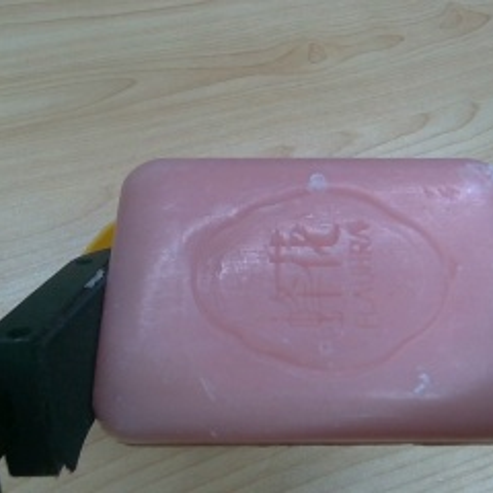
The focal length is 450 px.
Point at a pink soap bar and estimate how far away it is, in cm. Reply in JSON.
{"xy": [319, 311], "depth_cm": 7.6}
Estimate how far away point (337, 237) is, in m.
0.080
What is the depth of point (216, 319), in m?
0.076
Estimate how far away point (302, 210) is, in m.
0.081
